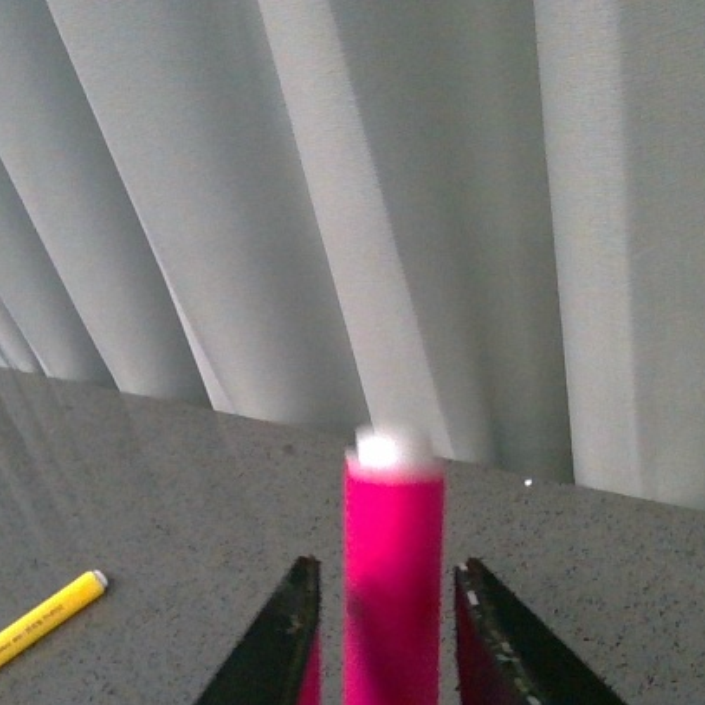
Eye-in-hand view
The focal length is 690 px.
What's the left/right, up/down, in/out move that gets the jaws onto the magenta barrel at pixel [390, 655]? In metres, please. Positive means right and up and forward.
[0.003, -0.006, -0.009]
